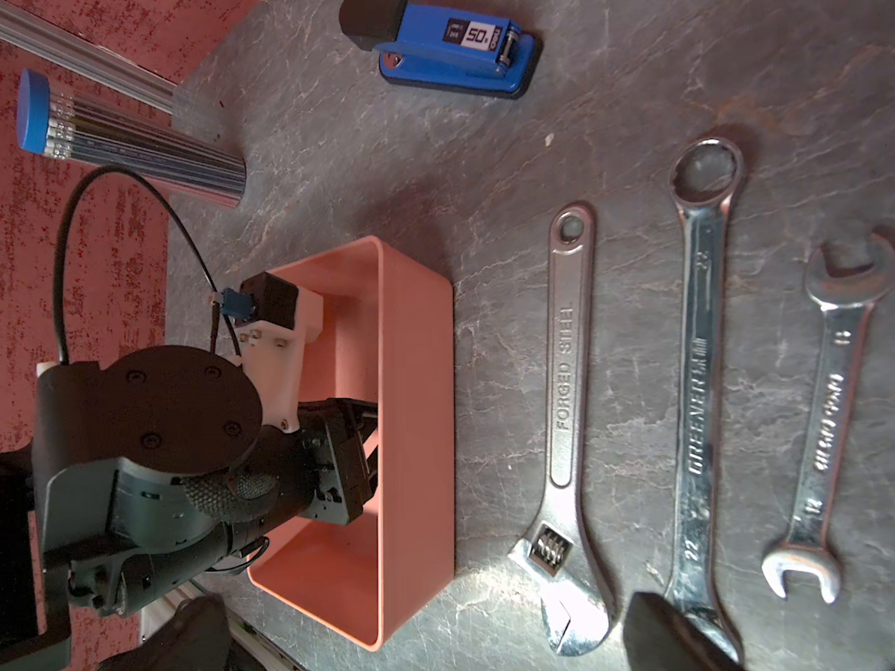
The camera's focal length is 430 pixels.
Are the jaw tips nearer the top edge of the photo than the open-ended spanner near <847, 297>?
no
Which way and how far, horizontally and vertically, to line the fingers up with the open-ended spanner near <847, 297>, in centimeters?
18.5 right, 3.4 up
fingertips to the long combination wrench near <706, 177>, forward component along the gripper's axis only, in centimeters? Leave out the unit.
18.0
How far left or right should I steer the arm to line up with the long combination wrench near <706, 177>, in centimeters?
14.6 right
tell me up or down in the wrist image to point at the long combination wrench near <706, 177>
up
